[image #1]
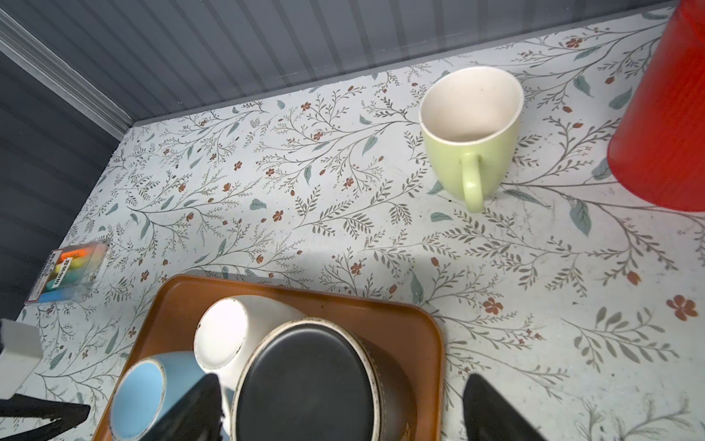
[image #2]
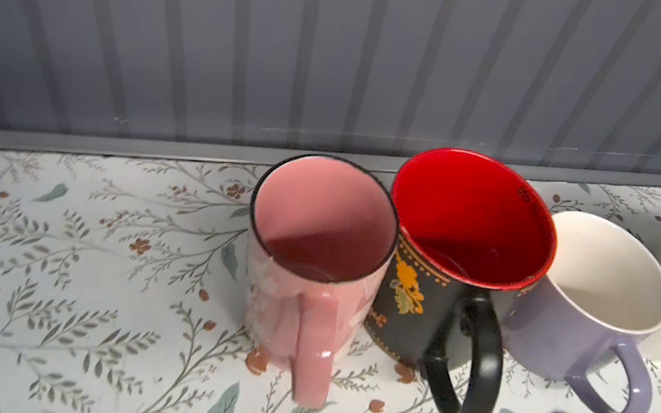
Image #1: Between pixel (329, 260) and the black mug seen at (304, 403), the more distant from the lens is pixel (329, 260).
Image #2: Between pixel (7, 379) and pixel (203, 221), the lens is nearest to pixel (7, 379).
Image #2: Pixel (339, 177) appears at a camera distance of 0.306 m.
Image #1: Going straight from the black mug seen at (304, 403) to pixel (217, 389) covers 0.117 m.
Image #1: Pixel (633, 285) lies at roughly 0.251 m from the camera.
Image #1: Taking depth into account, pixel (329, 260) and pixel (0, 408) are 0.280 m apart.
